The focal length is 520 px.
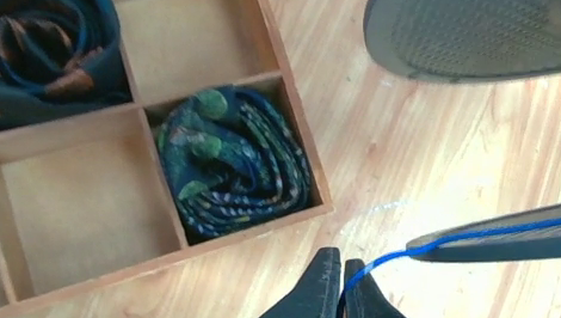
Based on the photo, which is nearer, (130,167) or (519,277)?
(130,167)

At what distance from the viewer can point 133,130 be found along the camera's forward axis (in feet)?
1.077

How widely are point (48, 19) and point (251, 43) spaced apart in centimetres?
12.1

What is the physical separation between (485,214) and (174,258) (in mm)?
231

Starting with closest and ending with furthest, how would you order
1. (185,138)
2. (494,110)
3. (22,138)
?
(185,138), (22,138), (494,110)

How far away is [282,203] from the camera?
0.302m

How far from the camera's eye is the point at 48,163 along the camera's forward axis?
0.323m

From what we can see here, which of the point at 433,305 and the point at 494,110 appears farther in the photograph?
the point at 494,110

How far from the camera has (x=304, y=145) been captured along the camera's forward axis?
0.308 meters

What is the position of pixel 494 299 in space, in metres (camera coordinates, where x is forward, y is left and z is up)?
(0.361, -0.160, -0.104)

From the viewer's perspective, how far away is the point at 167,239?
32.6 centimetres

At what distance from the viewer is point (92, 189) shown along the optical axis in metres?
0.324

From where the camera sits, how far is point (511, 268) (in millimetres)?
370

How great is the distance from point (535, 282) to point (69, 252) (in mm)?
326

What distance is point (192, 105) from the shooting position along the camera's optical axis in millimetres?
273

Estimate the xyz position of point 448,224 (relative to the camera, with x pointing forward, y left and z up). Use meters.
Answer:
(0.367, -0.124, -0.048)

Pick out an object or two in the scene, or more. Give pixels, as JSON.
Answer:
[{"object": "thin blue cable", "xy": [495, 230]}]

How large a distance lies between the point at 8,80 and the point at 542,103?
371 millimetres
